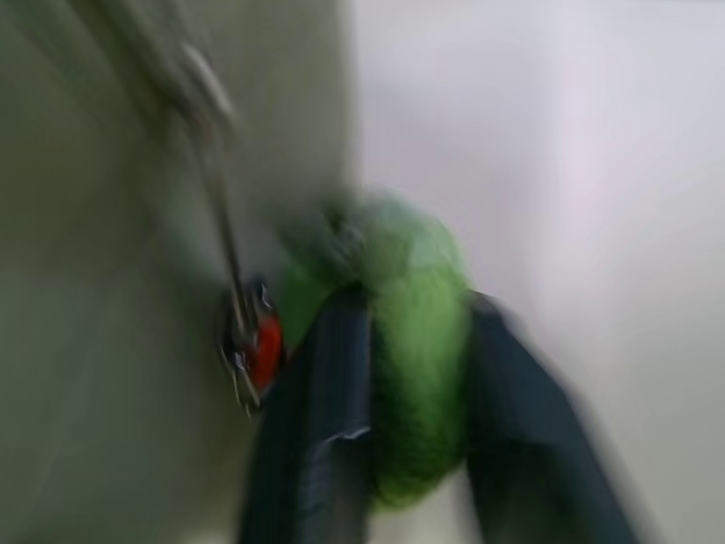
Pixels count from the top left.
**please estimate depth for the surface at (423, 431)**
71 millimeters

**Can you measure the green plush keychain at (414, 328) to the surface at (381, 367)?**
8 millimeters

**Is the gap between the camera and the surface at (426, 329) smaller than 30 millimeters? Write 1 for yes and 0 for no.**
0

